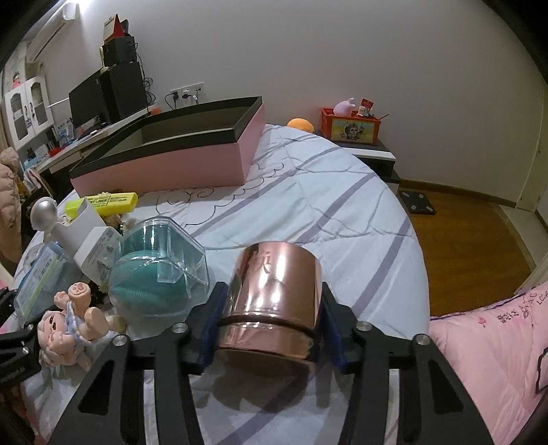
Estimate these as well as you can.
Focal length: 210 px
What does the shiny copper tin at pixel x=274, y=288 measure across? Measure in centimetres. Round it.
Around 4 cm, I'd say.
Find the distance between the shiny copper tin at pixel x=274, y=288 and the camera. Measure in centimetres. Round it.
Around 8 cm.
